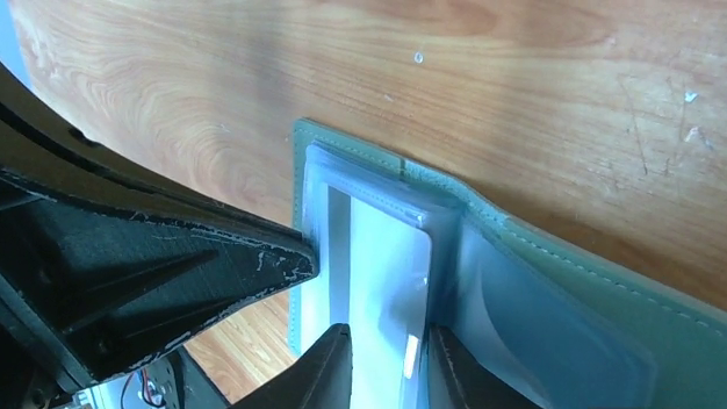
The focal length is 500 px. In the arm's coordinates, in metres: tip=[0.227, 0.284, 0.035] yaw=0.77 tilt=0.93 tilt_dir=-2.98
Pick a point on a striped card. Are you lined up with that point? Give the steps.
Striped card: pixel (382, 273)
Spot straight below the gripper: (391, 325)
Gap right in the image ≈ -0.004 m
Gap up in the image ≈ 0.016 m
Image right, in the arm's axes = (cos(yaw), sin(yaw)) = (cos(0.77), sin(0.77)) = (0.718, 0.696)
Image up, in the arm's axes = (-sin(yaw), cos(yaw)) = (-0.696, 0.718)
Move = gap right × image right + gap up × image up = -0.004 × (0.718, 0.696) + 0.016 × (-0.696, 0.718) = (-0.014, 0.009) m
Goal = tip + move = (0.227, 0.284) + (-0.014, 0.009) = (0.213, 0.293) m
Distance to move = √((-0.014)² + 0.009²) = 0.017 m
Lined up (within 0.02 m)? 0.017 < 0.02, so yes
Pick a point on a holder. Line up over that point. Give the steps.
Holder: pixel (643, 314)
Spot straight below the gripper: (391, 325)
Gap right in the image ≈ 0.068 m
Gap up in the image ≈ 0.025 m
Image right, in the arm's axes = (cos(yaw), sin(yaw)) = (cos(0.77), sin(0.77)) = (0.718, 0.696)
Image up, in the arm's axes = (-sin(yaw), cos(yaw)) = (-0.696, 0.718)
Move = gap right × image right + gap up × image up = 0.068 × (0.718, 0.696) + 0.025 × (-0.696, 0.718) = (0.031, 0.065) m
Goal = tip + move = (0.227, 0.284) + (0.031, 0.065) = (0.258, 0.349) m
Distance to move = √(0.031² + 0.065²) = 0.072 m
Lined up to begin with (within 0.02 m)? 0.072 ≥ 0.02, so no
